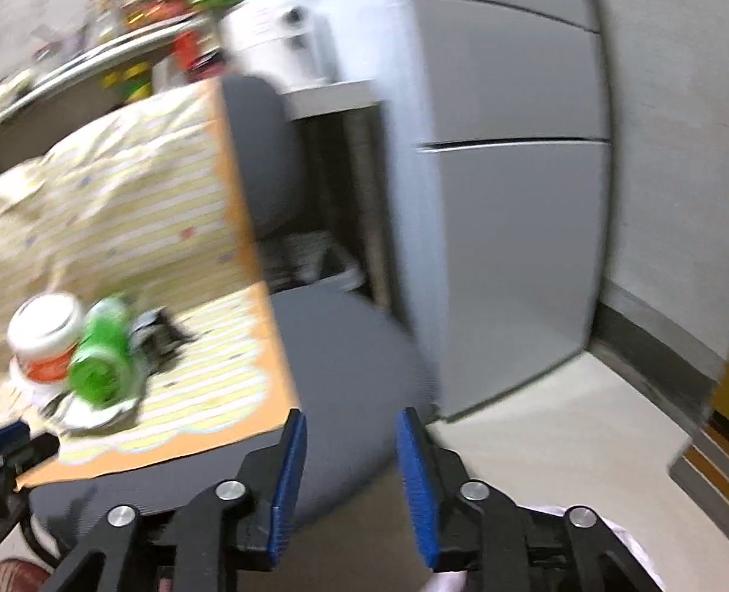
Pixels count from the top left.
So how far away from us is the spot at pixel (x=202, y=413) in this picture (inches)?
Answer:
11.8 inches, roughly.
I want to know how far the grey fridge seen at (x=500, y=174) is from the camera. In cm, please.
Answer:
Approximately 60.4 centimetres.
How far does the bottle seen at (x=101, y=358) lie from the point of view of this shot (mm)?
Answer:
Looks like 298 millimetres.
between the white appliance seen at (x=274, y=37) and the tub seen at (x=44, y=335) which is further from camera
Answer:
I think the white appliance.
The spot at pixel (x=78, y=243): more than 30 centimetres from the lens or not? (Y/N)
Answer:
Y.
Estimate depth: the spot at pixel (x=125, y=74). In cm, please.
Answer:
The depth is 68.9 centimetres.
